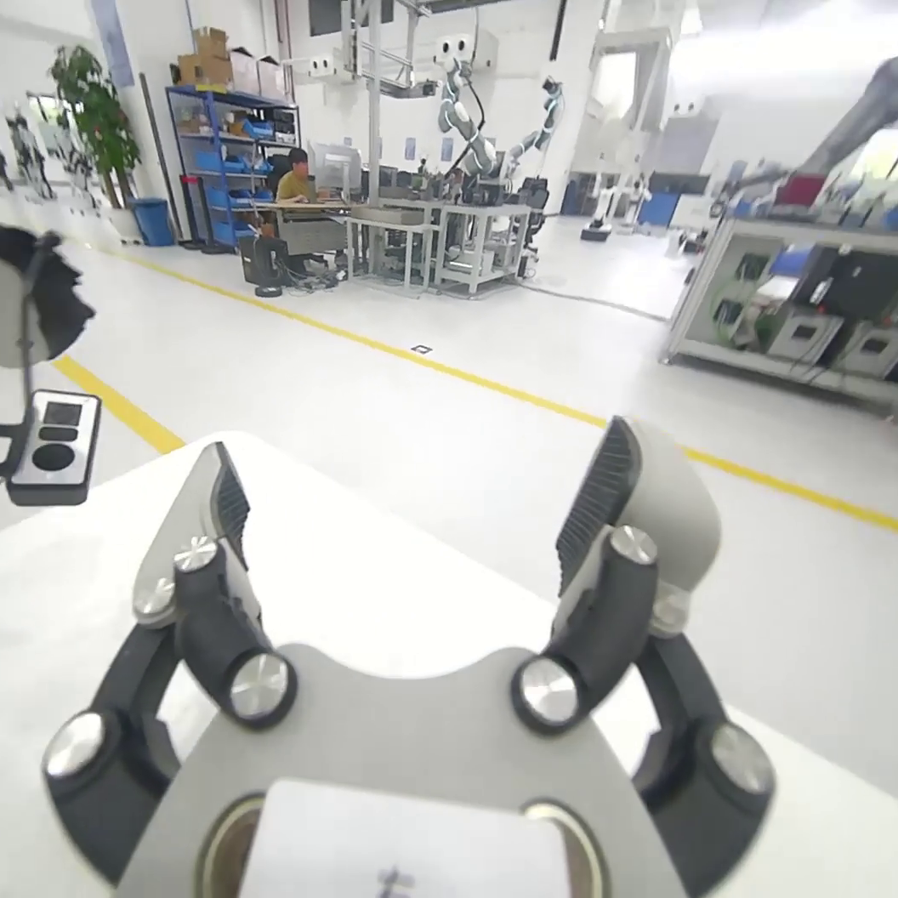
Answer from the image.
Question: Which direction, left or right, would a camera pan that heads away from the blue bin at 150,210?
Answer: Right.

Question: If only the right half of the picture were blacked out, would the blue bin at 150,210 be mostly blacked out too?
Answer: No.

